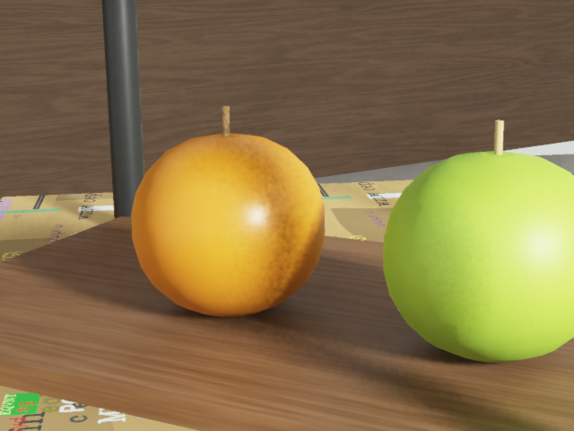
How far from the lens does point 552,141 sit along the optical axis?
5.34 meters

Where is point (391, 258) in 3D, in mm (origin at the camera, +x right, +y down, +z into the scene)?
(31, 13, 294)

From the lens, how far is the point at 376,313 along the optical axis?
34.6 cm

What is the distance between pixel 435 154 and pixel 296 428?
471.5 centimetres

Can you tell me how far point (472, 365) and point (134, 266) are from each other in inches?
6.37

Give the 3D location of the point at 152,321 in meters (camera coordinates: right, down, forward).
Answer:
(-0.047, 0.037, 0.342)

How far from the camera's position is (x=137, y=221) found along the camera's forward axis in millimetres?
330

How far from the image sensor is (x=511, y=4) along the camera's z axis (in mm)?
4975

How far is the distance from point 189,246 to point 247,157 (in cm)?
3.5

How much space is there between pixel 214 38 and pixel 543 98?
2.02m

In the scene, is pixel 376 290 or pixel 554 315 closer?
pixel 554 315

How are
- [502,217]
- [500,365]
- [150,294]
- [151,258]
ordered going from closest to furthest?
[502,217] < [500,365] < [151,258] < [150,294]

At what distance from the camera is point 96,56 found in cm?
386.2

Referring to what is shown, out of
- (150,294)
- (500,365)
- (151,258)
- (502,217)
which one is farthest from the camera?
(150,294)

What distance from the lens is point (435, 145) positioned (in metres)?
4.89

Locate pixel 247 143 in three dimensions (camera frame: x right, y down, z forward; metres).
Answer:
(-0.013, -0.024, 0.331)

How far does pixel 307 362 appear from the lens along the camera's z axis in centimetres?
30.4

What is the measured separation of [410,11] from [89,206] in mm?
4264

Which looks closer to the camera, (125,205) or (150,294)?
(150,294)

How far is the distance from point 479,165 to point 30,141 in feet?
12.04

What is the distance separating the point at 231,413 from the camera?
0.892ft

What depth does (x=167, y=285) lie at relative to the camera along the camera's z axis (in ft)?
1.07
